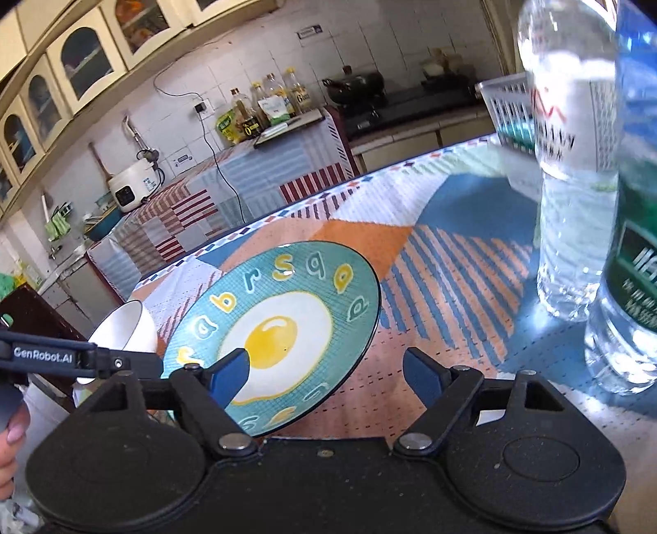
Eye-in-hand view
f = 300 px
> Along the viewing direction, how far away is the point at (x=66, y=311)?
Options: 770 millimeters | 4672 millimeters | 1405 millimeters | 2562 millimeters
1405 millimeters
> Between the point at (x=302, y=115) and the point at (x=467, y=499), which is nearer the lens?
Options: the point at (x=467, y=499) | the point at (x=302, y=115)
the point at (x=467, y=499)
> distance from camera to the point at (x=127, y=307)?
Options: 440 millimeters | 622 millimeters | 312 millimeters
312 millimeters
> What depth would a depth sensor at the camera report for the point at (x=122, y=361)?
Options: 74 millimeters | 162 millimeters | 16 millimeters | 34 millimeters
162 millimeters
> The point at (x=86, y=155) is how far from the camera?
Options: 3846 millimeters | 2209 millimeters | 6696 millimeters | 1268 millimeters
1268 millimeters
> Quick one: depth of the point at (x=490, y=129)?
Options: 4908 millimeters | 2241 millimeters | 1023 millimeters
1023 millimeters
